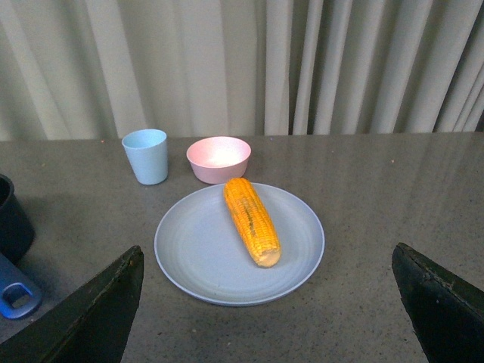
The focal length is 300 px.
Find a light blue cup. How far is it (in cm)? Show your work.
Pixel: (147, 162)
Endpoints: (142, 130), (150, 184)
Span in pixels = √((150 - 142)² + (184 - 130)²) = 55 px
Physical span ≈ 10.0 cm
Distance = focal length · physical span / span in pixels = 300 · 10.0 / 55 = 54.5 cm
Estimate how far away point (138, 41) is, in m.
0.60
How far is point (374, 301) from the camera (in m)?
0.34
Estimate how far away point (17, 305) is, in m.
0.27
